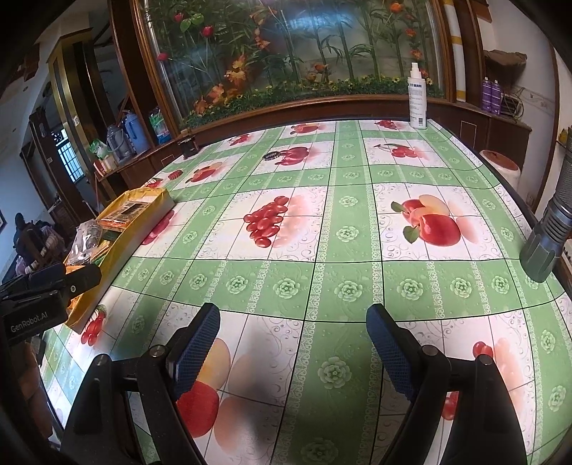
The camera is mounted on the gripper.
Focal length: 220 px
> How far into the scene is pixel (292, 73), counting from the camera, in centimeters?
99.4cm
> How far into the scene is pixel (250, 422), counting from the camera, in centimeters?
11.1cm
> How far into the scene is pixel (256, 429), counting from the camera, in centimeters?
10.8cm
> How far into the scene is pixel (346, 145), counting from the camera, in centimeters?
39.4cm
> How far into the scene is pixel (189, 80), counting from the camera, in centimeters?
103.6cm
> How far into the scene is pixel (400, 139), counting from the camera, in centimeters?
38.3cm
